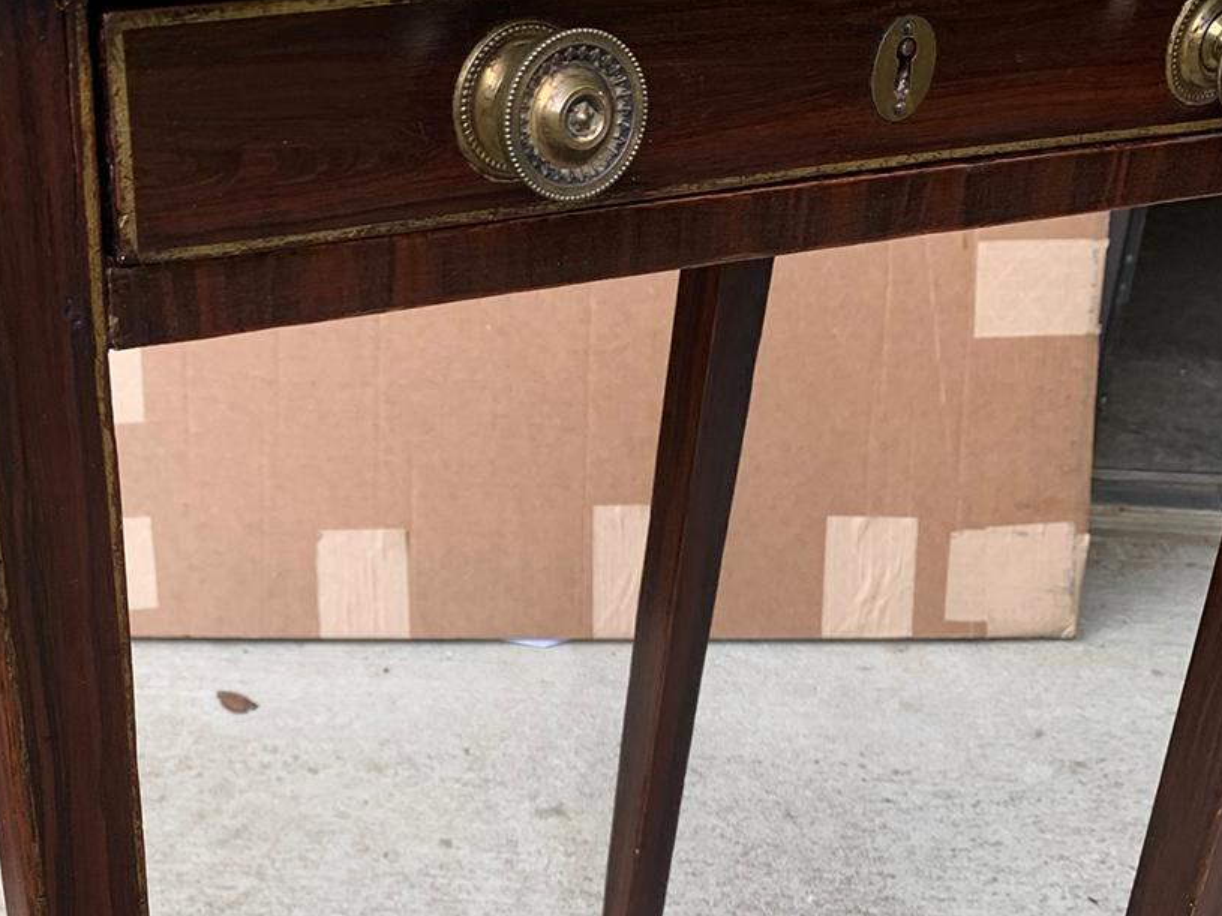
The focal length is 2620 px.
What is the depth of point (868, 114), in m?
0.74
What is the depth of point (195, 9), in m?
0.63
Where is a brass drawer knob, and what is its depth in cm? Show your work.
Position in the image: (552, 108)
Opposite edges: (456, 89), (645, 126)
Span in pixels = sqrt((645 - 456)^2 + (126 - 89)^2) = 193 px
Real span: about 5.0 cm
Distance from the camera = focal length * real span / span in pixels = 2620 * 5.0 / 193 = 67.9 cm
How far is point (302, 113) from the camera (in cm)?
65.7
